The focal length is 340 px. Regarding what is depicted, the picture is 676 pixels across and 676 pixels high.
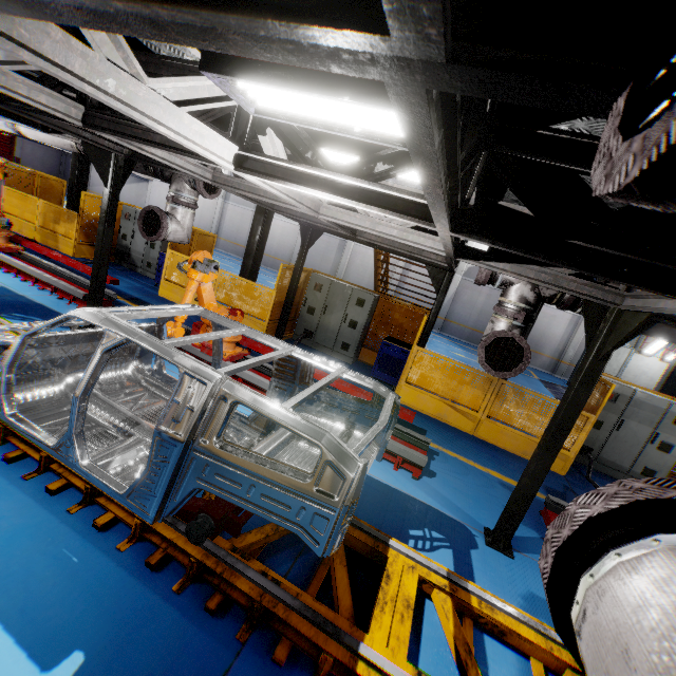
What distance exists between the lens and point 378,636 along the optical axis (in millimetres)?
2752

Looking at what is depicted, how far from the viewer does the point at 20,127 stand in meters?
7.06

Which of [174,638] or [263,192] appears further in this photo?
[263,192]

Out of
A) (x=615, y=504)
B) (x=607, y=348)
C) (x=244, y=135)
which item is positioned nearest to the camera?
(x=615, y=504)

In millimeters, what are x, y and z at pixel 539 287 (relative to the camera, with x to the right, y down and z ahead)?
(2530, -631, 4250)

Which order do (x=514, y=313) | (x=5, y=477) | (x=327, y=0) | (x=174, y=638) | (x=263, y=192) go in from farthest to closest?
(x=263, y=192)
(x=514, y=313)
(x=5, y=477)
(x=174, y=638)
(x=327, y=0)

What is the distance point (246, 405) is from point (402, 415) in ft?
14.6

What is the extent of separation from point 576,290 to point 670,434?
22.0ft

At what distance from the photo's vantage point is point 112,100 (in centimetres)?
199

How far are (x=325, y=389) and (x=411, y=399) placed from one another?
4.92 metres

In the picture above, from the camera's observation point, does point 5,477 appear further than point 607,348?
No

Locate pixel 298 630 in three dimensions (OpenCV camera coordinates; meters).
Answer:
(-0.31, 2.26, 2.61)

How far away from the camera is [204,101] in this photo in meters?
2.56

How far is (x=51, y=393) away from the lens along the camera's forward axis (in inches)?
156

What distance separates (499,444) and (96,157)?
387 inches

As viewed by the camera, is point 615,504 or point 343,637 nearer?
point 615,504

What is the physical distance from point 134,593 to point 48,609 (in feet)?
1.76

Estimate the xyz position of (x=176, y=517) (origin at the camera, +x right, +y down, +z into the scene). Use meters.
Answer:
(-1.52, 1.69, 3.20)

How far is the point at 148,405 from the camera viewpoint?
4523mm

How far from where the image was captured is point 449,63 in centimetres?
64

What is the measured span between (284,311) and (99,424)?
620cm

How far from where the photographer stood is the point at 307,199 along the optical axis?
453 cm

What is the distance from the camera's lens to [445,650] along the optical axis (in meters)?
3.04
